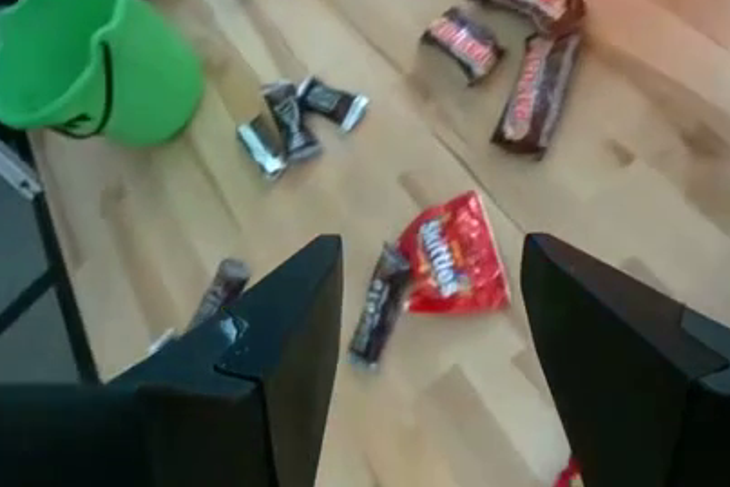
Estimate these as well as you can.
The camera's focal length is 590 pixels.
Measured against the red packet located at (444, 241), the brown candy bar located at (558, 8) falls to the right in the image.
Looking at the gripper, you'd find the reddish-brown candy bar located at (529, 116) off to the right in this shot.
